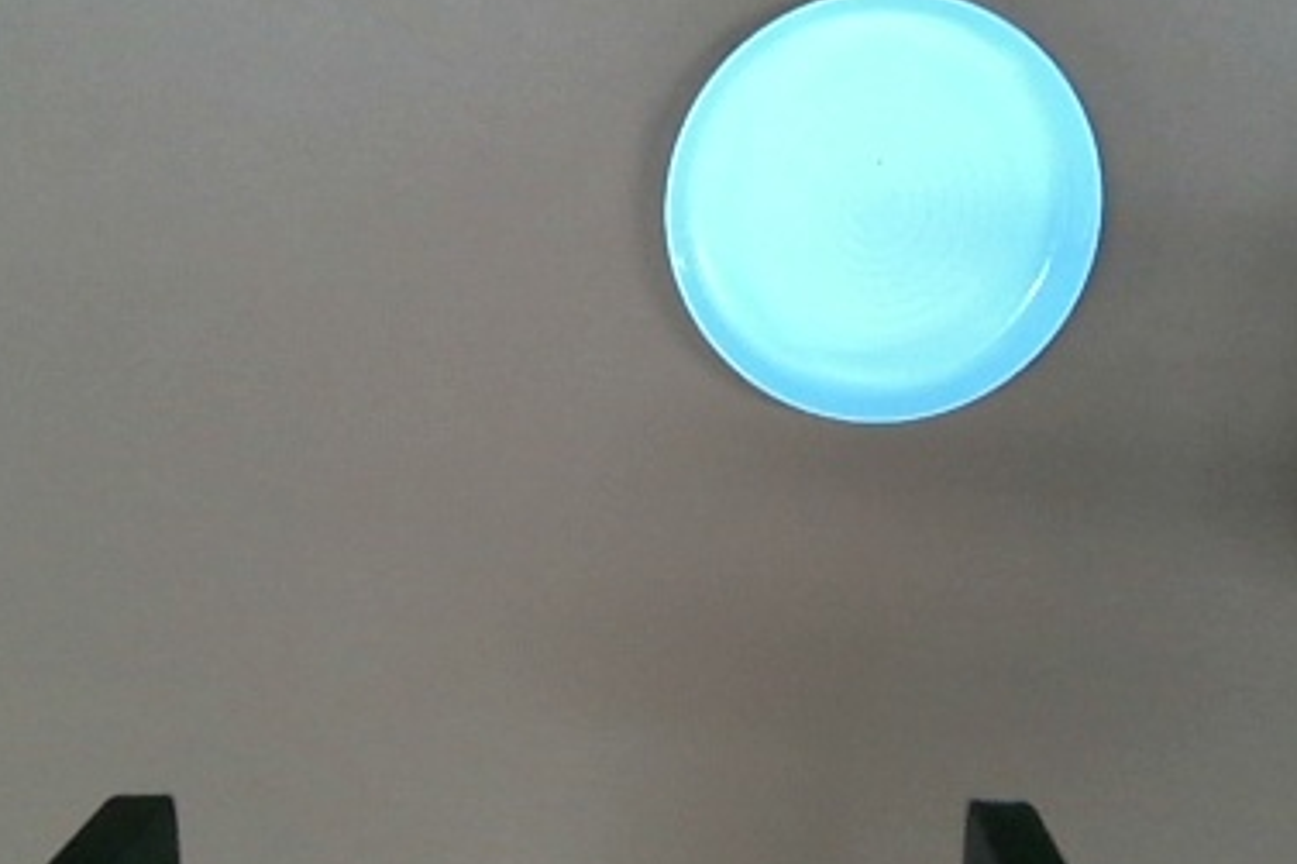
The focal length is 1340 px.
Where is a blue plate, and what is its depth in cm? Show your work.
Location: (885, 184)
Endpoints: (729, 361), (1040, 49)
Size in the image = √((1040 - 729)² + (361 - 49)²) = 441 px
True size ≈ 18.5 cm
Distance = focal length · true size / size in the image = 1340 · 18.5 / 441 = 56.2 cm
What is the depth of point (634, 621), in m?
0.637
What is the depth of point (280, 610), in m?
0.644
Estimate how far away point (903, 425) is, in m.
0.608
